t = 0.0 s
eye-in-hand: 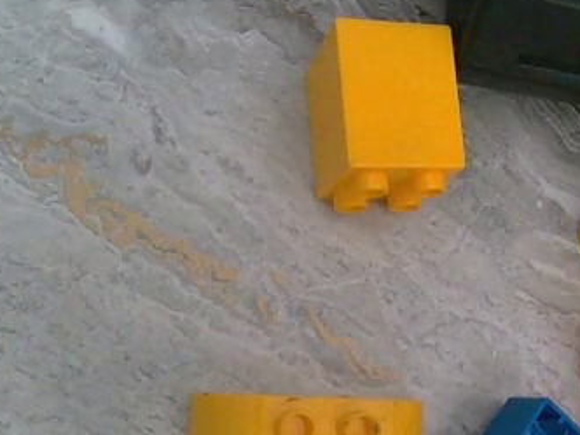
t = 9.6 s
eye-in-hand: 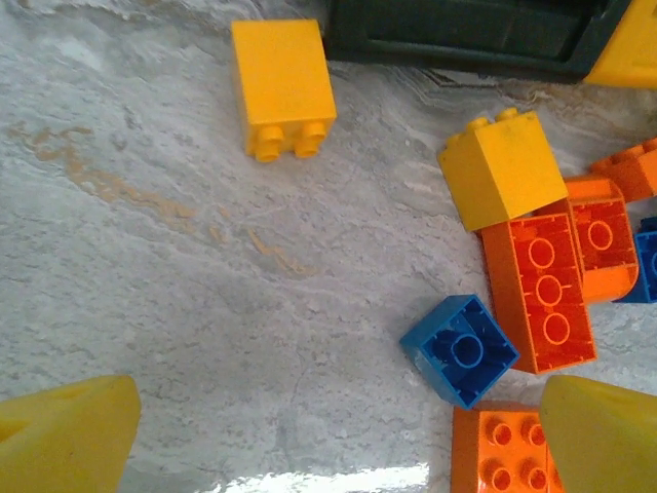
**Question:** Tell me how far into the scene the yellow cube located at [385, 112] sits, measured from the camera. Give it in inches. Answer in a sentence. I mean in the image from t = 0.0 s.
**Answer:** It's about 6.7 inches away.

